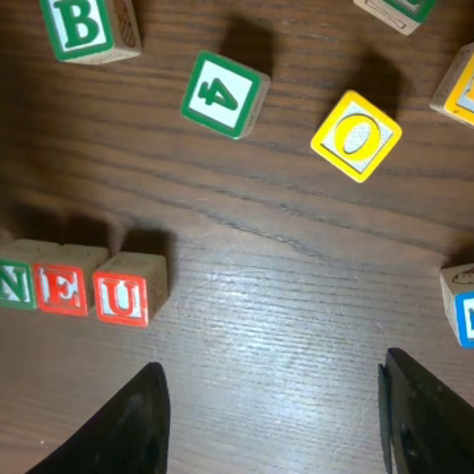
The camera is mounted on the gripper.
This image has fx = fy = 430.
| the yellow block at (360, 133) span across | 29 mm |
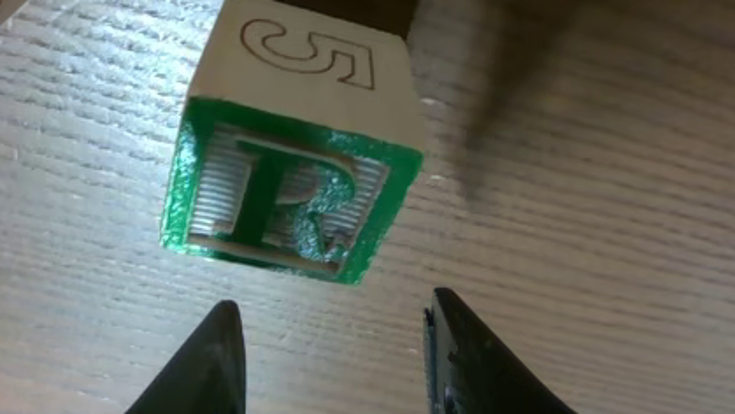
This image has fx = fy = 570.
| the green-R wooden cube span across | 29 mm |
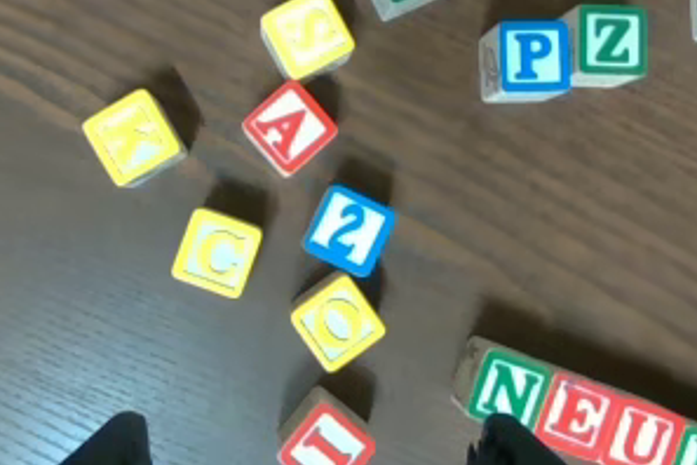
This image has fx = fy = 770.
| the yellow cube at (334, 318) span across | 30 mm |
